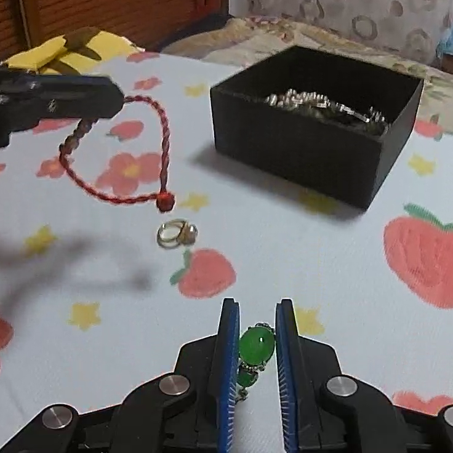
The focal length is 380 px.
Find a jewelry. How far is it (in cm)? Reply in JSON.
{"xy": [178, 232], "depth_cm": 23.3}
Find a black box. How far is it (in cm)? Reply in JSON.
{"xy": [336, 160], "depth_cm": 23.5}
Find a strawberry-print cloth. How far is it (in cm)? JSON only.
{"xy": [421, 319], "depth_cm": 18.7}
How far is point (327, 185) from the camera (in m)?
0.253
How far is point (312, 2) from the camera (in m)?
1.957
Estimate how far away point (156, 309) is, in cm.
19.4
